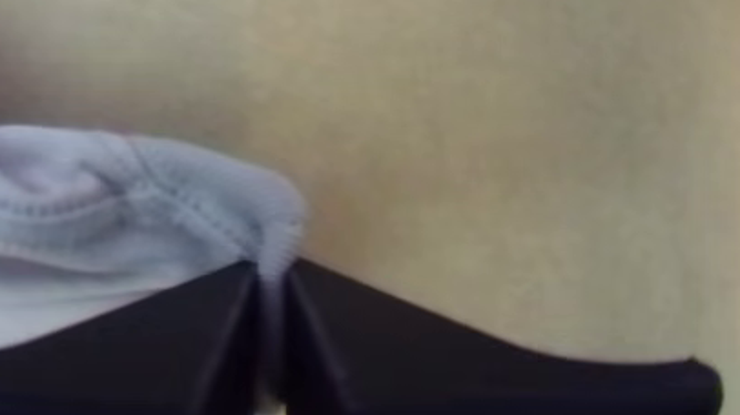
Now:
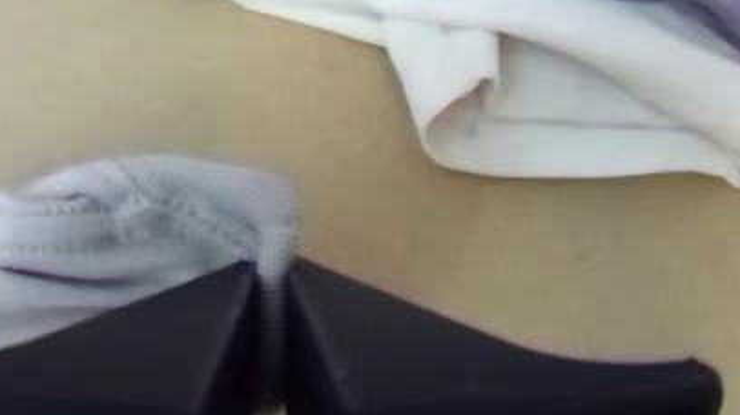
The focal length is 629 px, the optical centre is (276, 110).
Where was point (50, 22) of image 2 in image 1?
out of view
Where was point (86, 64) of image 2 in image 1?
out of view
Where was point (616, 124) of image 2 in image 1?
out of view
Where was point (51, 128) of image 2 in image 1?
out of view
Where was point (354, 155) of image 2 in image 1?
out of view
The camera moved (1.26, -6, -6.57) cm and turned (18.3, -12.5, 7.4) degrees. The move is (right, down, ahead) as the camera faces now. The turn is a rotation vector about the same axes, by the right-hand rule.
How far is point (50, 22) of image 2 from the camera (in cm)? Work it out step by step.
Match in image 1: out of view, so can't triangulate
Depth: about 27.6 cm
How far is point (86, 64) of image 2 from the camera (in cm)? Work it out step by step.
Match in image 1: out of view, so can't triangulate
Depth: about 26.3 cm
